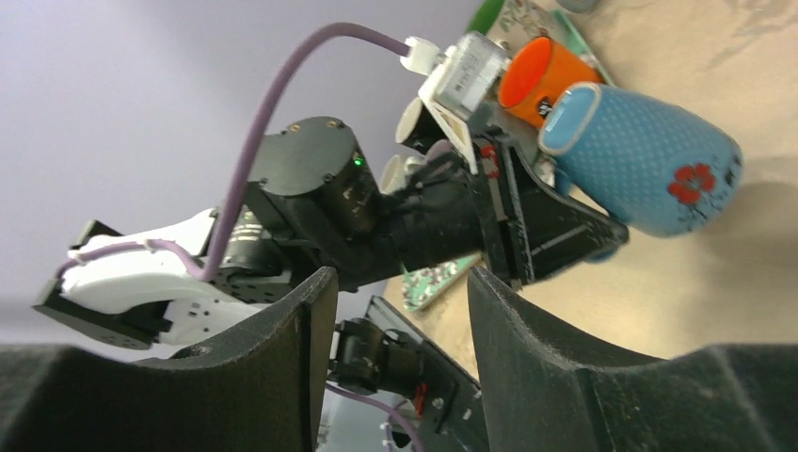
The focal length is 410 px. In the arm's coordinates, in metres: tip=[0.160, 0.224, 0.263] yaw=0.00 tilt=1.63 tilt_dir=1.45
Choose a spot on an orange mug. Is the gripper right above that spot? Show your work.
Orange mug: at (547, 68)
Where the gripper would land: (782, 413)
Error right in the image ≈ 0.026 m, ignoring height (the point only appears left of the landing spot because of the viewpoint)
Error up in the image ≈ 0.320 m
Image right, in the arm's axes = (cos(yaw), sin(yaw)) = (cos(0.00), sin(0.00)) = (1.000, 0.000)
Image up, in the arm's axes = (-sin(yaw), cos(yaw)) = (0.000, 1.000)
Move = error right * image right + error up * image up = 0.026 * (1.000, 0.000) + 0.320 * (0.000, 1.000) = (0.026, 0.320) m
New position = tip + move = (0.160, 0.224) + (0.026, 0.320) = (0.186, 0.544) m
Length of the move = sqrt(0.026^2 + 0.320^2) = 0.321 m
Lined up (within 0.02 m)? 0.321 >= 0.02, so no
